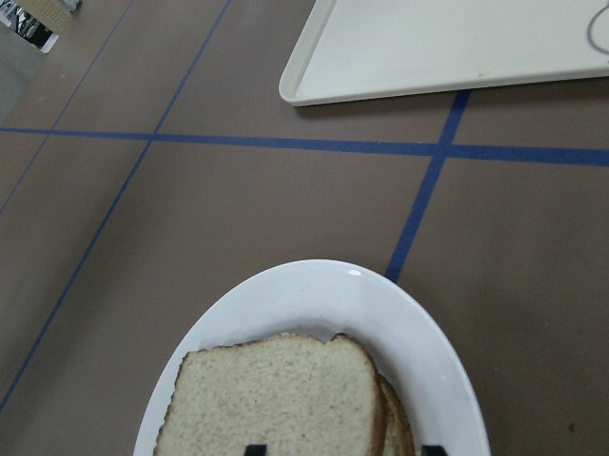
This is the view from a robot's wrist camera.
Q: please estimate depth for the spot at pixel (531, 418)
Tell me briefly.
A: 20.1 centimeters or so.
Q: Distance of the spot at pixel (274, 102) relative to the spot at pixel (343, 334)? Tell me briefly.
A: Roughly 27.7 centimeters.
Q: How far does the camera sit from the spot at pixel (489, 132)? Tell me briefly.
A: Roughly 28.3 centimeters.
Q: From where this photo was taken, how far away is the spot at pixel (274, 102)? Tell me briefly.
A: 44.1 centimeters.
